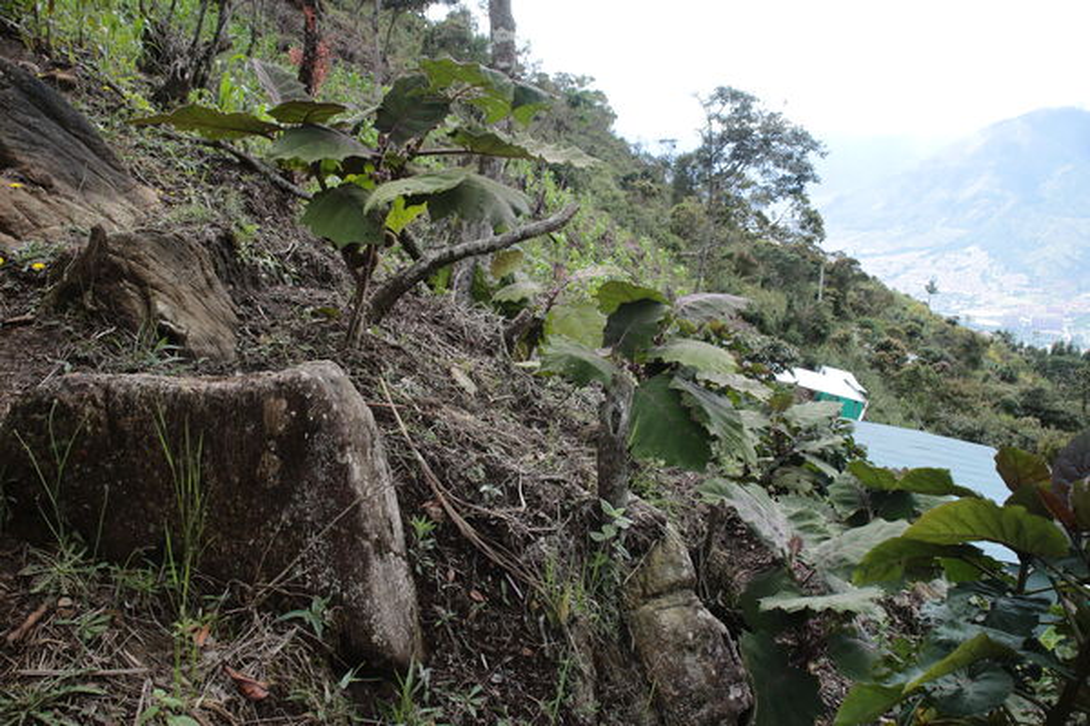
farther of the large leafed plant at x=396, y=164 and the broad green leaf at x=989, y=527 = large leafed plant
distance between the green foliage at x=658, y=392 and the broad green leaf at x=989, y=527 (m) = 0.9
